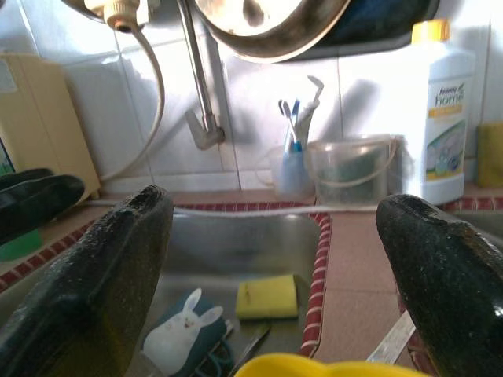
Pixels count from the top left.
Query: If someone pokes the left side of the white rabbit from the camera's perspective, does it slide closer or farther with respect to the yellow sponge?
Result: Closer
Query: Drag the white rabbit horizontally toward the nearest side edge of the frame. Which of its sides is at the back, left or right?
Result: Right
